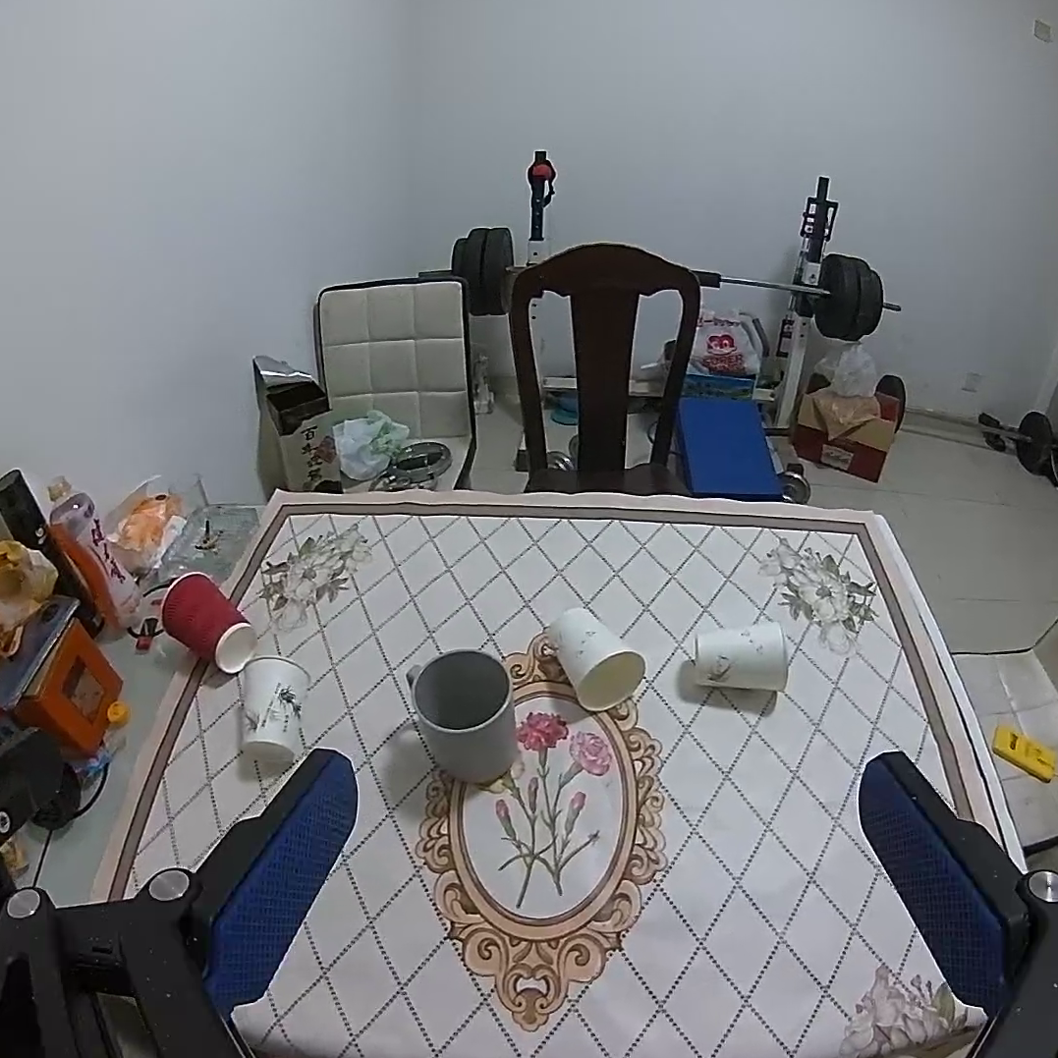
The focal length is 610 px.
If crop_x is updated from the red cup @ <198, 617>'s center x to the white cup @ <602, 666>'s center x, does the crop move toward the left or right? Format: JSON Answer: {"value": "right"}
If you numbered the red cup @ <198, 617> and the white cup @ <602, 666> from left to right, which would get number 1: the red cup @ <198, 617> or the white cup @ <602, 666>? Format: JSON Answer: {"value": "the red cup"}
